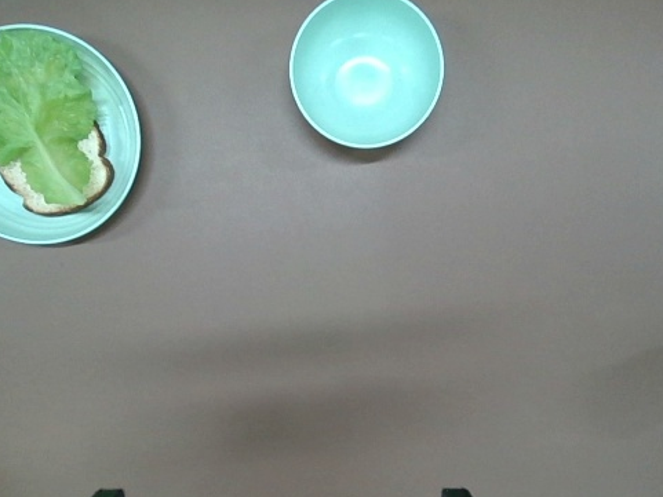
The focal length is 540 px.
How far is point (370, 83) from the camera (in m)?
0.505
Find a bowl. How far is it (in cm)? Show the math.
Location: (367, 51)
Edge pixels: (290, 68), (443, 68)
Apparent span = 443 − 290 = 153 px
True span ≈ 13.5 cm
Depth = focal length × true span ÷ apparent span = 540 × 13.5 ÷ 153 = 47.6 cm
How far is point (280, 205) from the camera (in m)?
0.530
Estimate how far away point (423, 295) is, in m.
0.545
